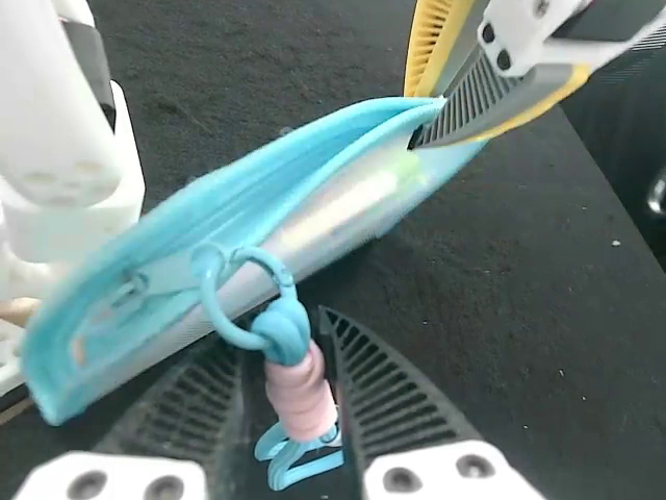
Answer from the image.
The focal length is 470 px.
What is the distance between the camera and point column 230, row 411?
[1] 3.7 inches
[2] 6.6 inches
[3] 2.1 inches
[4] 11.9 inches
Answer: 1
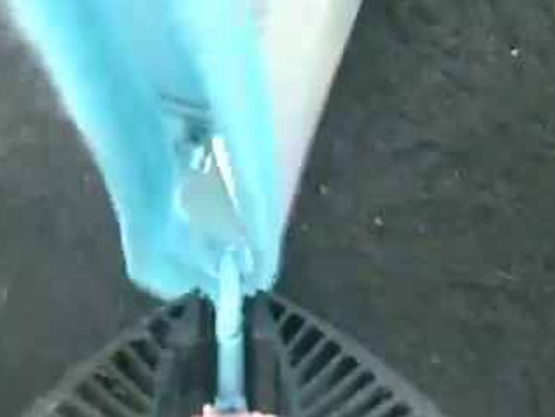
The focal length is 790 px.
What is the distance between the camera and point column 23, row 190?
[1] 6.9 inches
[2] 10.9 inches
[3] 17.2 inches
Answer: 1
